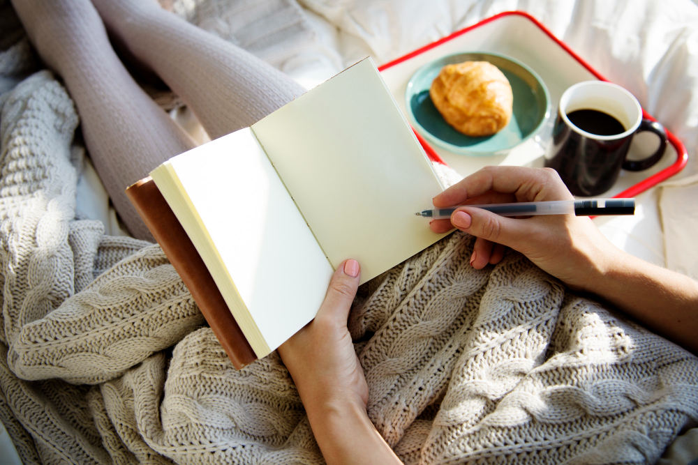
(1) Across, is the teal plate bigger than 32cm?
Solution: no
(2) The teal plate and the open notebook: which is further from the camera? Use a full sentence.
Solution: In this photo, of the teal plate and the open notebook, the more distant one is the teal plate.
